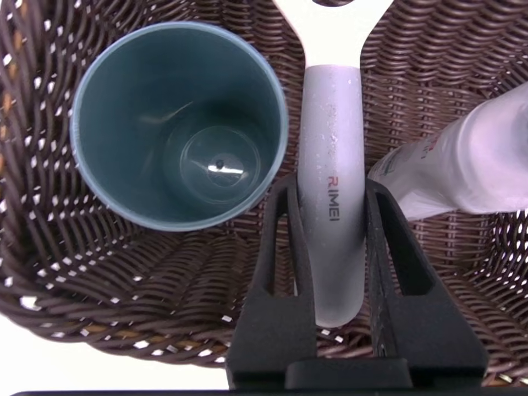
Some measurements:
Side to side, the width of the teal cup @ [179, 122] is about 7.4 centimetres.
